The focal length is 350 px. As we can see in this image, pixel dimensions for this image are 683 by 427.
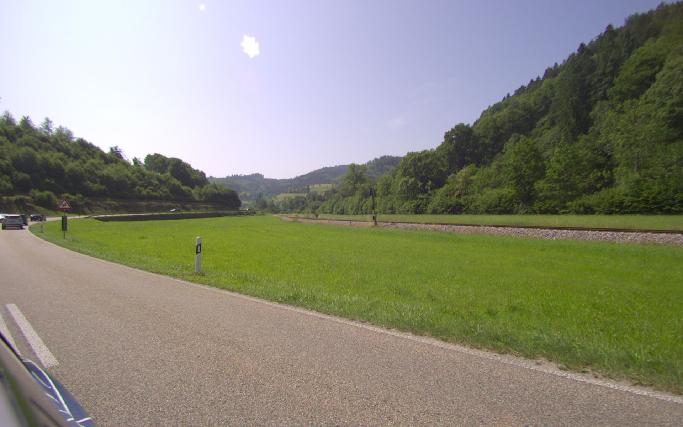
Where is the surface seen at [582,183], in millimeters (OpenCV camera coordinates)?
(43810, -4903, 63024)

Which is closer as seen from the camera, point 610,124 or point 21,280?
point 21,280

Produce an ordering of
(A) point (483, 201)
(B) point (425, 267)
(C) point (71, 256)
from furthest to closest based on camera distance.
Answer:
(A) point (483, 201)
(C) point (71, 256)
(B) point (425, 267)

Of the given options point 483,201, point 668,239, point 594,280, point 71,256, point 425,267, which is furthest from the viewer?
point 483,201

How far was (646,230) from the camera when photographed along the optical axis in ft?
69.6

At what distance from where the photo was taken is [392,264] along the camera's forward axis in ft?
43.2

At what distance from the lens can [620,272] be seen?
33.6 feet

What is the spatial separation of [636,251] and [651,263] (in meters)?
3.61

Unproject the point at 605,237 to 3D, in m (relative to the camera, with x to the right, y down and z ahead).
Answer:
(15.73, 1.41, 20.71)

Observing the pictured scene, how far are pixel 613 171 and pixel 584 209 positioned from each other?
14.8 meters

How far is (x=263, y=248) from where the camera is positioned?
68.5ft

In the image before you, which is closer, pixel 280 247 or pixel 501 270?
pixel 501 270

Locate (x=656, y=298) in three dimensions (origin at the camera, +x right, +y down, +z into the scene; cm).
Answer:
(671, 176, 744)

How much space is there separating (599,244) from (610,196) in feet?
137

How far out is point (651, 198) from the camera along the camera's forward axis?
1824 inches

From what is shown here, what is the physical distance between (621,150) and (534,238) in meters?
43.2

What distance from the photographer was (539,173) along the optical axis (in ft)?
204

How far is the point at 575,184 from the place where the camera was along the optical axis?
60.2 m

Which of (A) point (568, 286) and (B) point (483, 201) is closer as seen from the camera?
(A) point (568, 286)

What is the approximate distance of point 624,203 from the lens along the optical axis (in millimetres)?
48890

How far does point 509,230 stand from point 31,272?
27795 mm

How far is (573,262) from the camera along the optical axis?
12365 mm

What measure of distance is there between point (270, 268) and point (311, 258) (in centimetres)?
257
